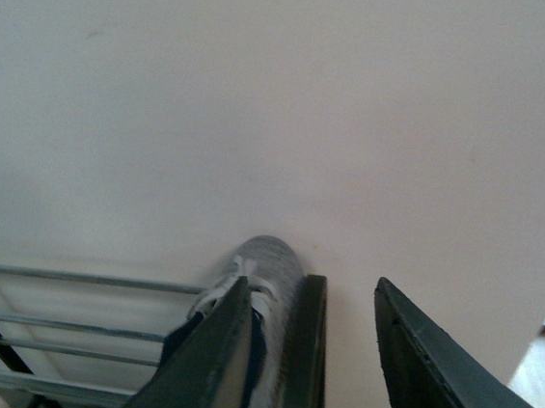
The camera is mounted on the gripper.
The distance between the lens and the spot at x=327, y=76 is 28 cm.
Along the camera's viewing axis, the spot at x=204, y=148 is 33 cm out.
The spot at x=507, y=139 lies at roughly 29 cm from the camera.
The actual distance between the spot at x=507, y=139 and the spot at x=293, y=232 is close to 19 cm.
Looking at the spot at x=214, y=406 and the spot at x=62, y=27, the camera sits closer to the spot at x=214, y=406.
The direct distance between the spot at x=504, y=155 and the spot at x=62, y=27 works out to 36 cm.
